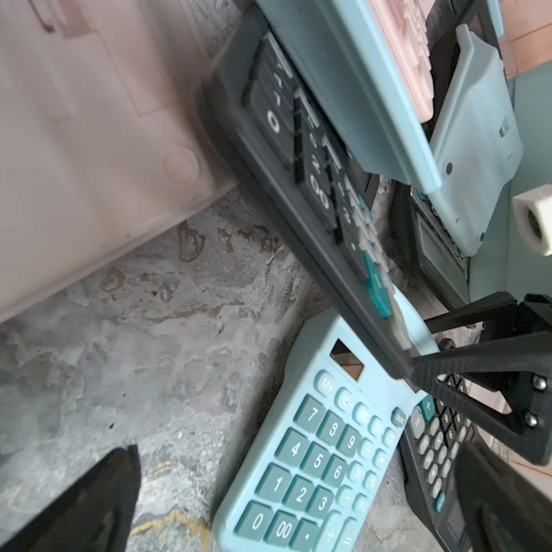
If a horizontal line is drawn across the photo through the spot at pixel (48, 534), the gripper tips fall above it.
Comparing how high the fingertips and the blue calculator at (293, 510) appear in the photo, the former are higher.
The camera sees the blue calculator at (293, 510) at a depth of 6.6 inches.
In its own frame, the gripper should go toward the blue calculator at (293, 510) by 0.1 inches left and 3.5 inches down.
